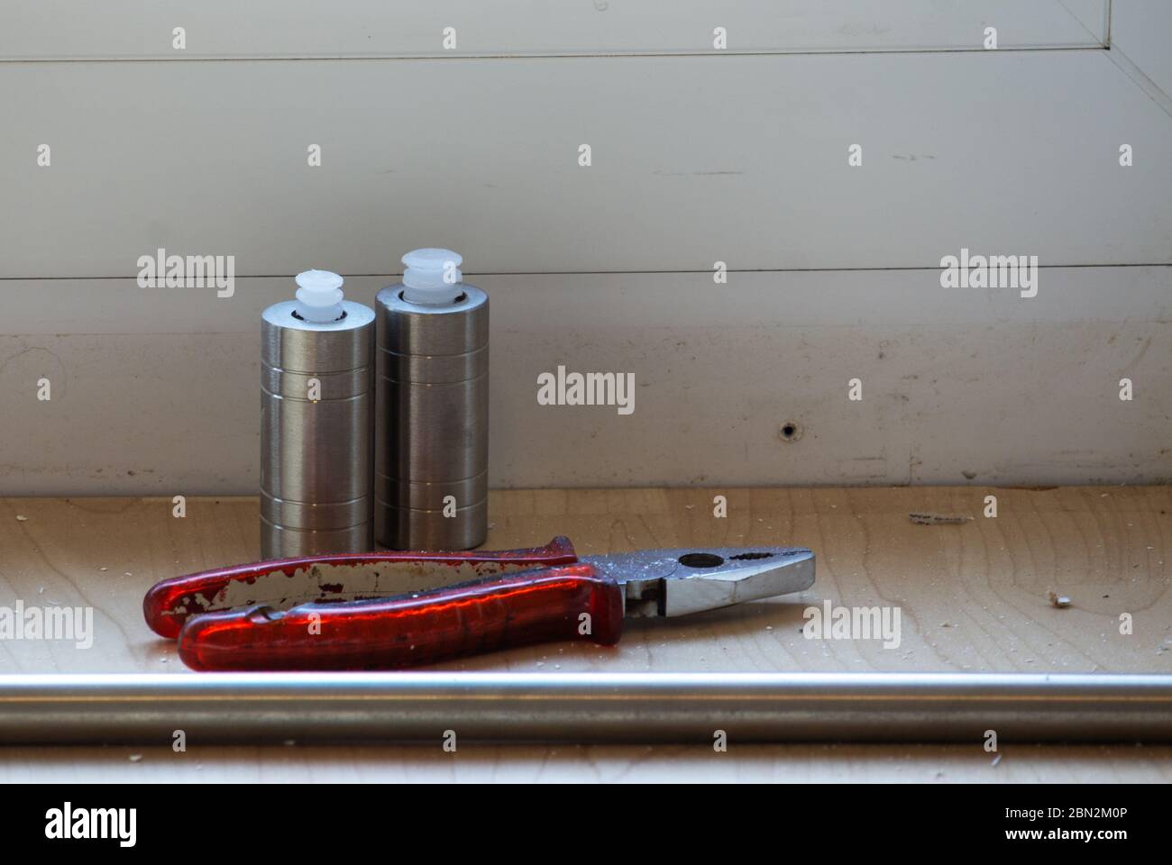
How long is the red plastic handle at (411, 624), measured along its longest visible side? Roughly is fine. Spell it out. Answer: eleven centimetres
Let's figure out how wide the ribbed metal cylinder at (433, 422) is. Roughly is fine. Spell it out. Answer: three centimetres
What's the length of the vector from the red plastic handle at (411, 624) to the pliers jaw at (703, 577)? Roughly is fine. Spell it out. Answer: eight centimetres
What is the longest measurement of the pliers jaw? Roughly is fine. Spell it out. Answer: six centimetres
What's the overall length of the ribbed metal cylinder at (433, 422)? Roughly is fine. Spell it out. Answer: seven centimetres
